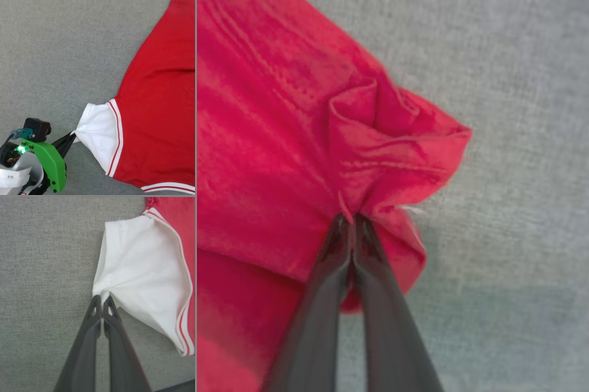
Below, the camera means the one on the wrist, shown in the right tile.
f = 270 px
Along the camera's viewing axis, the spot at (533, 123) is 9 cm out.
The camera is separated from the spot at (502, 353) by 11 cm.
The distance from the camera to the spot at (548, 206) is 10 cm.
